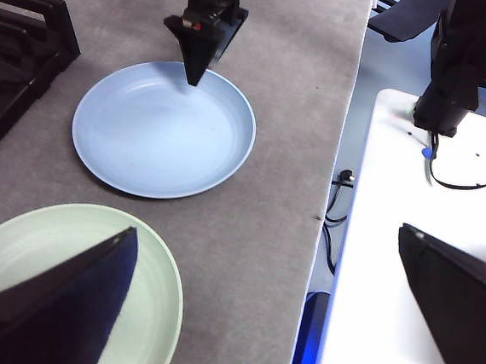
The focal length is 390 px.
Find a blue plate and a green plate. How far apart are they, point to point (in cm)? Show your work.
Blue plate: pixel (157, 135), depth ≈ 45.6 cm
Green plate: pixel (36, 240), depth ≈ 35.6 cm
Offset in the image plane ≈ 13.1 cm
Depth offset = 45.6 - 35.6 = 10.0 cm
Distance = √(offset in the image plane² + depth offset²) = √(13.1² + 10.0²) = 16.5 cm
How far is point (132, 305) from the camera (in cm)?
34.3
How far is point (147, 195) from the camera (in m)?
0.395
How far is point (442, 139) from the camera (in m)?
0.519
